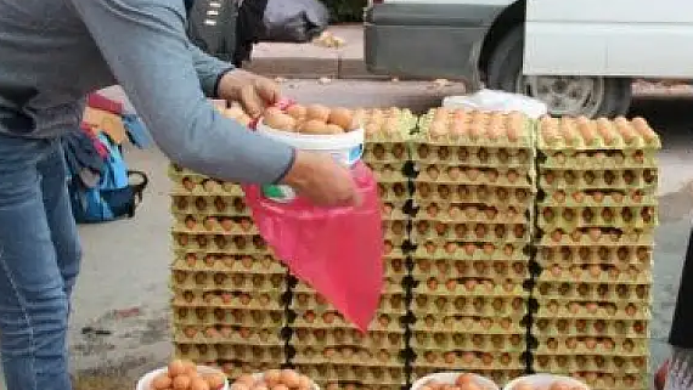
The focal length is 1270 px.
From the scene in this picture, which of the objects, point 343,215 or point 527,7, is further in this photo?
point 527,7

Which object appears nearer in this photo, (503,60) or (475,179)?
(475,179)

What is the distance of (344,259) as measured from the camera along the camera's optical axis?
3220 mm

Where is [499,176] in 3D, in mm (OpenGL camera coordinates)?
(500, 60, -4150)

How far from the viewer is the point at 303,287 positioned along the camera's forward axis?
429cm

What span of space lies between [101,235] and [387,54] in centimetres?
224

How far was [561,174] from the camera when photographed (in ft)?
13.5

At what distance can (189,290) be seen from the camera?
4.37 metres

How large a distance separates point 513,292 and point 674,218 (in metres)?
2.62

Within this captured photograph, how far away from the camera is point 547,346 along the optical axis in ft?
13.9

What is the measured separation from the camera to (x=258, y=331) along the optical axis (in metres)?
4.37

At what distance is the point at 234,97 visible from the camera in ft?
11.7

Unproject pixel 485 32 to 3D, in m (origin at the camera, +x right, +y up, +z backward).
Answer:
(0.84, 0.98, -7.61)

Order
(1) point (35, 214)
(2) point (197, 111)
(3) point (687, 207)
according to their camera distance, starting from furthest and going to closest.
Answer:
(3) point (687, 207)
(1) point (35, 214)
(2) point (197, 111)

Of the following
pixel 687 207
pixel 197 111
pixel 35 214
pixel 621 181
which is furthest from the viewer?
pixel 687 207

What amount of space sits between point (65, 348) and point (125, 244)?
2.82m

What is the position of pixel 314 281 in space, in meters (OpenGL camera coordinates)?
(-0.08, -0.22, -3.23)

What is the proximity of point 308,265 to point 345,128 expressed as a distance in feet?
1.51

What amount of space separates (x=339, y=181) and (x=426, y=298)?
142 cm

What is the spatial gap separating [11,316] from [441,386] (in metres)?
1.37

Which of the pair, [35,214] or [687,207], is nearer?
[35,214]

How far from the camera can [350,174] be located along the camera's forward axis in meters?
3.12

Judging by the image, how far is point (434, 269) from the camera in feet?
13.8
